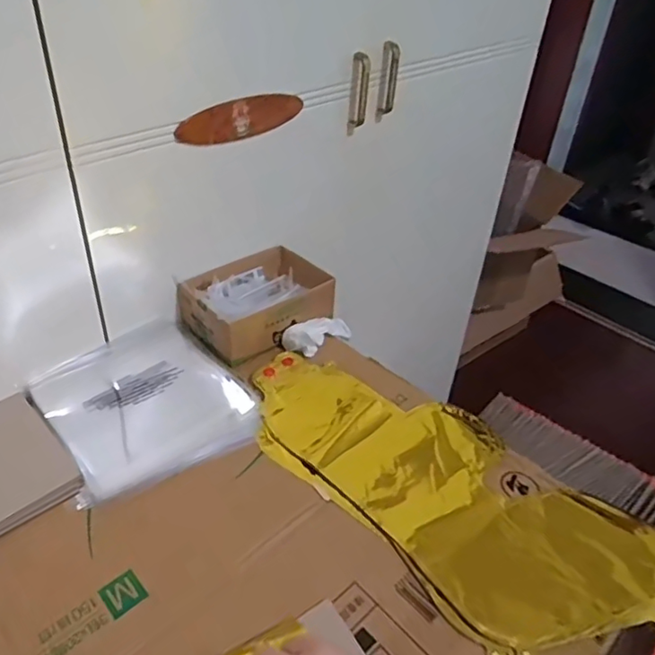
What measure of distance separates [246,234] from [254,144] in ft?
0.87

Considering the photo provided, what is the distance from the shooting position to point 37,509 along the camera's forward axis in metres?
0.55

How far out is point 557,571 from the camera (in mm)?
562

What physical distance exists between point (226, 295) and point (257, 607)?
0.44 metres

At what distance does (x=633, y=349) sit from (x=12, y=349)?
83.29 inches

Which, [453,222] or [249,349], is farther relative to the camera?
[453,222]

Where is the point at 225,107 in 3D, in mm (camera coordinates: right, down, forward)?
(-127, -274, 680)

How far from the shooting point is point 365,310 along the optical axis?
1.61 meters

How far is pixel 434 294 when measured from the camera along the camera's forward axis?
1528 mm

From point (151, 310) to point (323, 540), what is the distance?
1.256ft

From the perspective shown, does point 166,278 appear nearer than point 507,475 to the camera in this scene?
No

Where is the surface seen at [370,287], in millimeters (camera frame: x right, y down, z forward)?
(109, -112, 1560)

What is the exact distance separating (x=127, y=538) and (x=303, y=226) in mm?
1099

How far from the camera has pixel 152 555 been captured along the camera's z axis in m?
0.52

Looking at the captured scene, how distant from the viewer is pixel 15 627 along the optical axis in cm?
45.5

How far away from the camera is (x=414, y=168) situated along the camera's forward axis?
131.9 centimetres

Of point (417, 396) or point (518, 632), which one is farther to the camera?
point (417, 396)

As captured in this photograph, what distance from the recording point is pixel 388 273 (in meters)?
1.52

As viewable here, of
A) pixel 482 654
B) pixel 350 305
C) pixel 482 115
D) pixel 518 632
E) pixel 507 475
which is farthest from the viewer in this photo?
pixel 350 305

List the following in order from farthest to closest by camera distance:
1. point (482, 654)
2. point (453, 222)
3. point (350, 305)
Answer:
point (350, 305) > point (453, 222) > point (482, 654)

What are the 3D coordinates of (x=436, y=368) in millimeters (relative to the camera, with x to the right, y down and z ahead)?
(292, 108, 1618)

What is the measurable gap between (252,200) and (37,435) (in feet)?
3.32

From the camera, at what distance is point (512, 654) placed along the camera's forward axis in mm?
496
